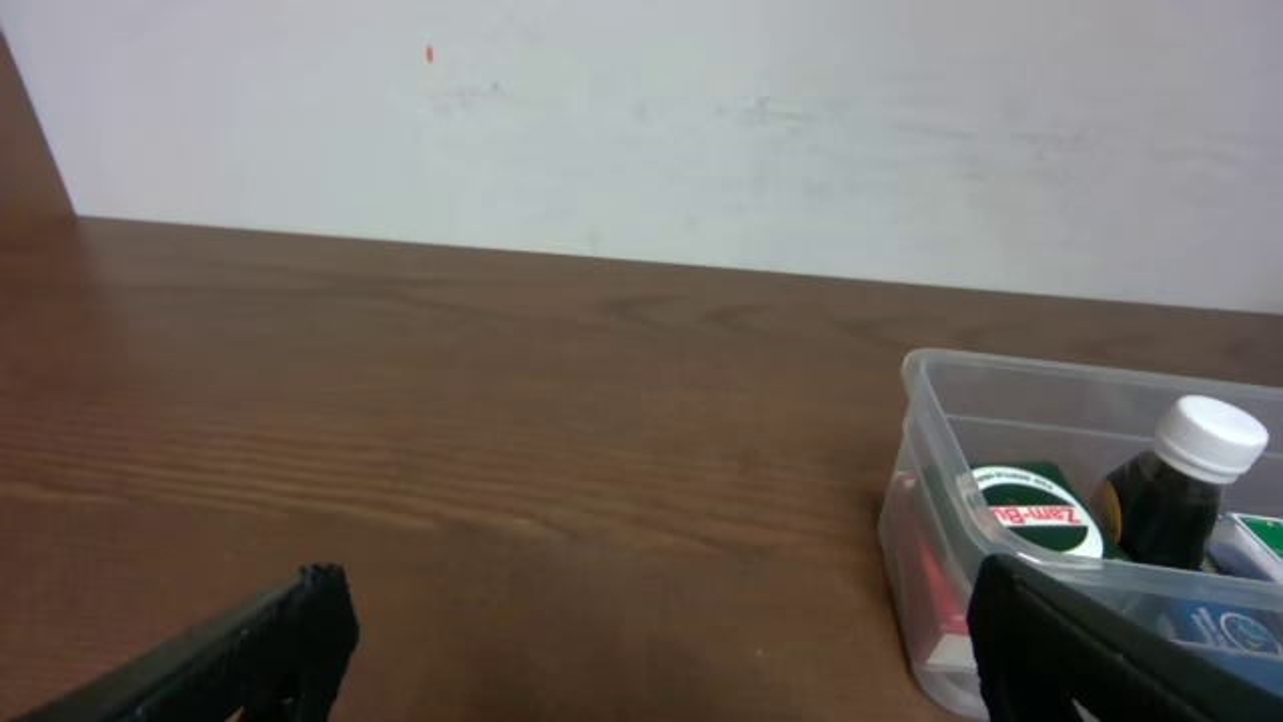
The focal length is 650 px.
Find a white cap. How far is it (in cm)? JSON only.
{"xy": [1209, 438], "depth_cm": 23.5}
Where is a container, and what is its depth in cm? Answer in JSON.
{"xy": [1005, 410], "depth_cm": 31.1}
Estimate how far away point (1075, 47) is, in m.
0.493
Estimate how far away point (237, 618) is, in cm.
7.3
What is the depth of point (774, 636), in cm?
28.2
